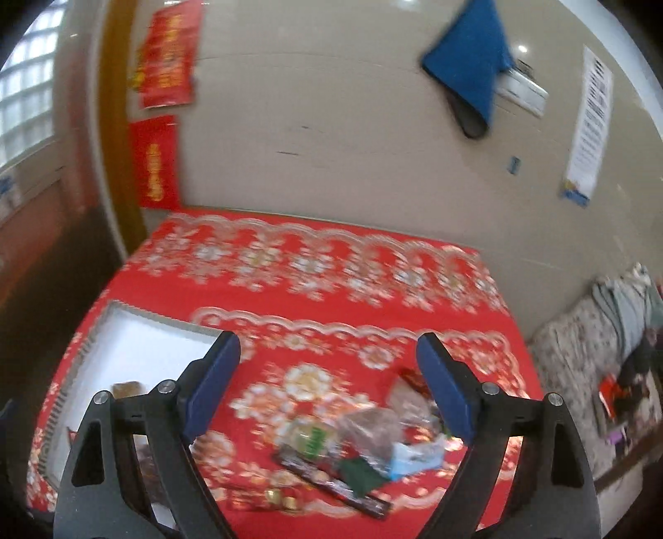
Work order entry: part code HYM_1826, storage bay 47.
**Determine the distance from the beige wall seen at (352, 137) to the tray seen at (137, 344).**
~56.1 cm

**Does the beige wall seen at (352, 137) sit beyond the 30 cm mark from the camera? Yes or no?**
yes

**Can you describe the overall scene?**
A two-fingered gripper reaches over a table covered with a red floral cloth. A pile of small wrapped items lies between its fingers, and a white tray sits on the left. Behind the table is a beige wall with red papers, a blue cloth and a white strip on it.

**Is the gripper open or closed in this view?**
The gripper is open, with its two fingers held apart.

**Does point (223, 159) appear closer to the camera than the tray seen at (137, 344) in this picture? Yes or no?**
no

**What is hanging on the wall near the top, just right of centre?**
A blue cloth

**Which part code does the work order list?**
The work order lists part code HYM_1826.

